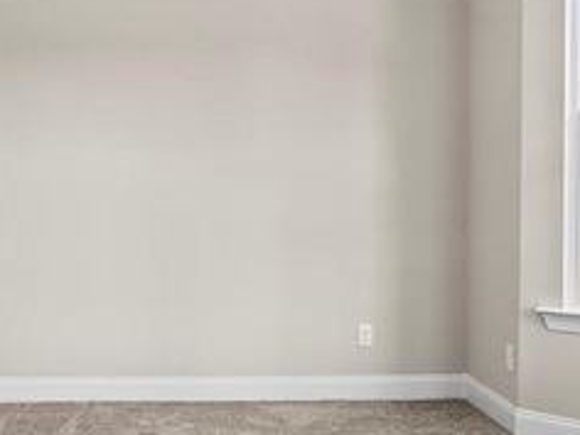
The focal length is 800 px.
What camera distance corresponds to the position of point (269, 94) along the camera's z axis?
4.37m

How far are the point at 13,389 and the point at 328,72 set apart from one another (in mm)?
2425

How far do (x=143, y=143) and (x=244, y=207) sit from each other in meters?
0.65

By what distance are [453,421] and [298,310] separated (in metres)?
0.96

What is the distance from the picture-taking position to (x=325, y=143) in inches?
174

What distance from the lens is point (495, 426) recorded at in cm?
406

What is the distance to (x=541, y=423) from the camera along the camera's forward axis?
386cm

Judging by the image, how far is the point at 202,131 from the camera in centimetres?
432

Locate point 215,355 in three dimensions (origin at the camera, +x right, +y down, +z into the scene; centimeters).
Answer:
(-43, 75, 438)

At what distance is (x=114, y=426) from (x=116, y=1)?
7.32ft

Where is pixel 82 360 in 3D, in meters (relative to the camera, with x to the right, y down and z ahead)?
(-1.14, 0.78, 4.26)

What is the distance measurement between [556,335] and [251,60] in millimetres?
2055

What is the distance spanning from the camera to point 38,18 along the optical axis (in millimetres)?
4159

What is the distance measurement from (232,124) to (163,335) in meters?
1.22

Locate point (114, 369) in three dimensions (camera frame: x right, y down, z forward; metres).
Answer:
(-0.97, 0.83, 4.29)

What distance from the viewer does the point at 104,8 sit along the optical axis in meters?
4.21

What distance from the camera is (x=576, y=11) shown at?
3.80 metres

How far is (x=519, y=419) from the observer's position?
3909 mm
